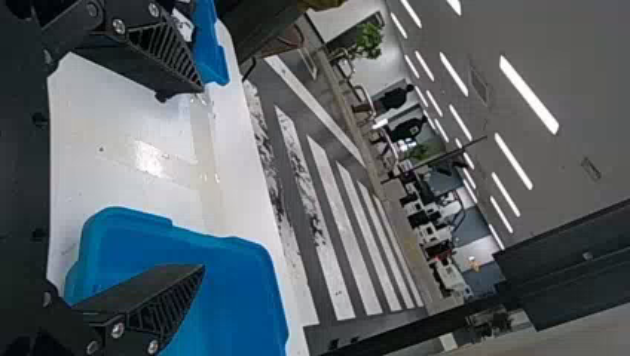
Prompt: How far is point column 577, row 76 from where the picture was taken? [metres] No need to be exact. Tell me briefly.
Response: Looking through the camera, point column 577, row 76 is about 3.1 metres away.

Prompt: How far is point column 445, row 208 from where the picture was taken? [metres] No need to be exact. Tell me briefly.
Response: Looking through the camera, point column 445, row 208 is about 9.3 metres away.

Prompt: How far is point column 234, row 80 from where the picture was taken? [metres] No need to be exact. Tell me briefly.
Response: Looking through the camera, point column 234, row 80 is about 0.8 metres away.

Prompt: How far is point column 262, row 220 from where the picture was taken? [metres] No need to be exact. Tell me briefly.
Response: Looking through the camera, point column 262, row 220 is about 0.6 metres away.

